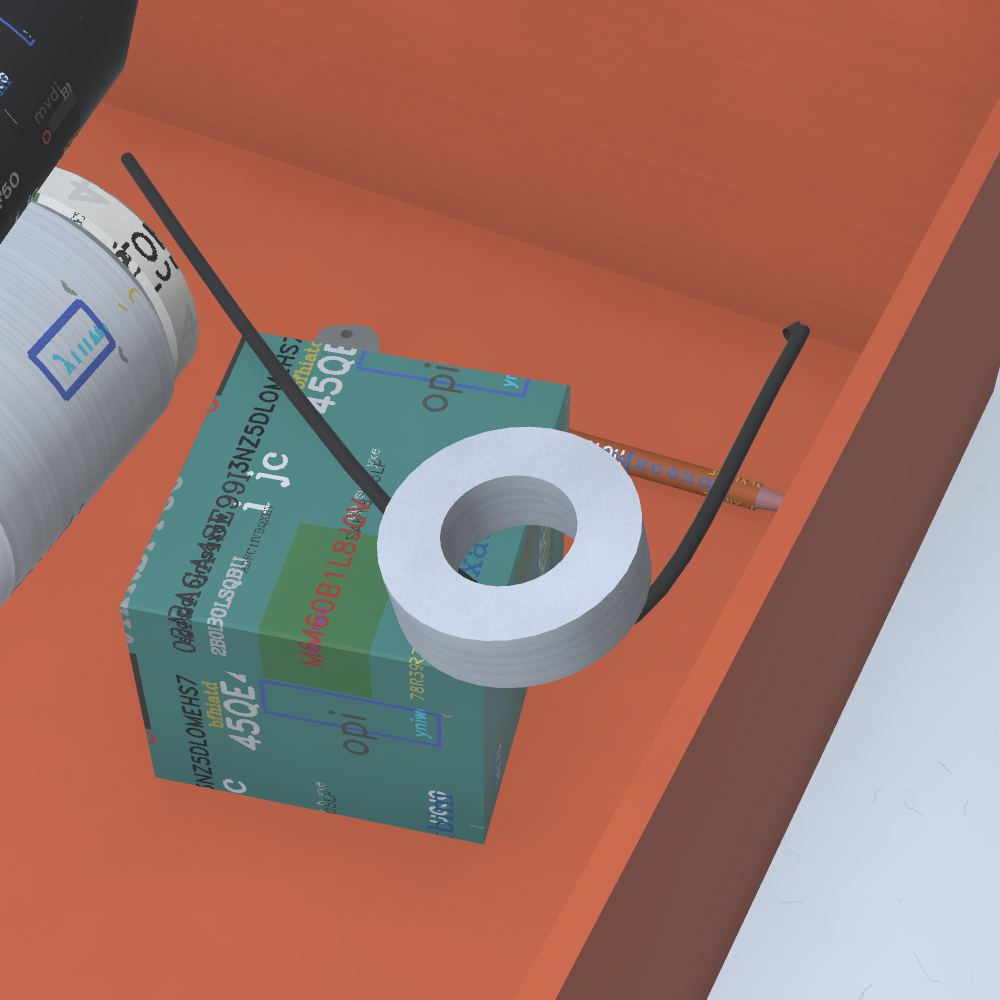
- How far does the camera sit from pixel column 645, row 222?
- 0.696 metres
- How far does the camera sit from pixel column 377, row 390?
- 0.574 metres
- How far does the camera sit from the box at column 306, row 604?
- 0.524 metres
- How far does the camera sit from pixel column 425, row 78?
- 0.697 metres
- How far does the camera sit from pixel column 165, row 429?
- 0.669 metres
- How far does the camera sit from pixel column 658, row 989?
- 0.458 metres
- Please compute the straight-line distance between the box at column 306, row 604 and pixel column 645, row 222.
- 0.229 metres
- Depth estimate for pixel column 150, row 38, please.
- 0.743 metres
